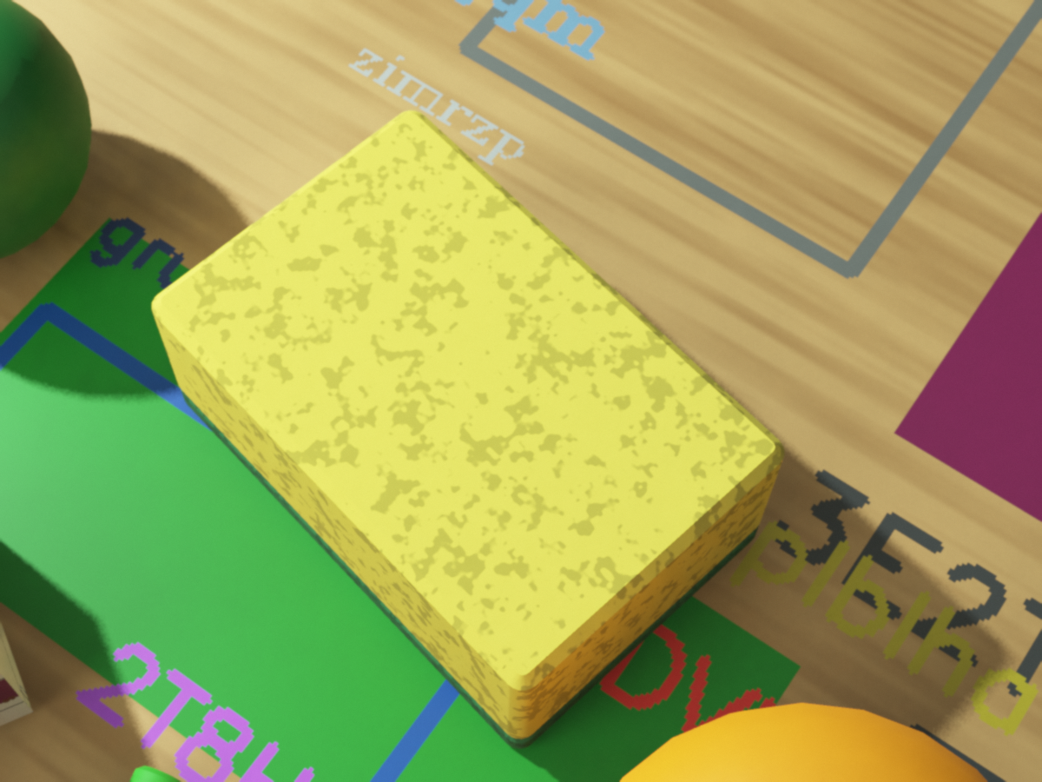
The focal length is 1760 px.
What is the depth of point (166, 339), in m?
0.33
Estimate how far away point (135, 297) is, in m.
0.37
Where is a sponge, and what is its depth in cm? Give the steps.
Location: (468, 421)
Edges: (278, 205), (667, 618)
Size in pixels = √((667 - 278)² + (618 - 205)²) = 567 px
Physical size ≈ 10.7 cm
Depth = focal length · physical size / size in pixels = 1760 · 10.7 / 567 = 33.2 cm
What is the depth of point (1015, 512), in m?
0.35
